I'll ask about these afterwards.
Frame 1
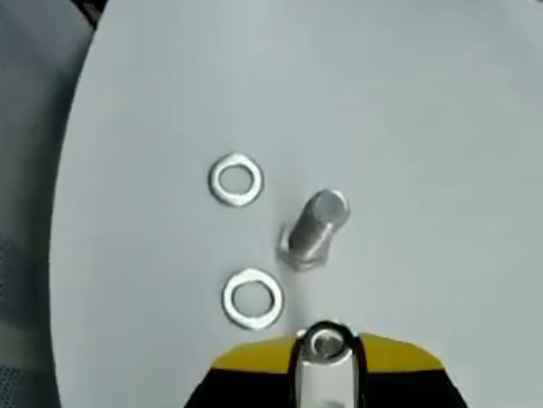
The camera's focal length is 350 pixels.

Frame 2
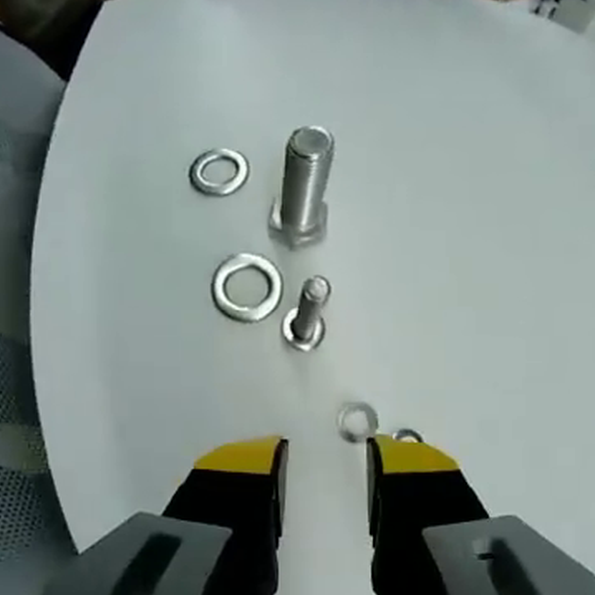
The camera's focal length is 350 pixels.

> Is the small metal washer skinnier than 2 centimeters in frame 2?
no
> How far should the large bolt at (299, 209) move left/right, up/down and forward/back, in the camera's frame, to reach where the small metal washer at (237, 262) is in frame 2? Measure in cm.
3.2 left, then 2.4 down, then 1.7 forward
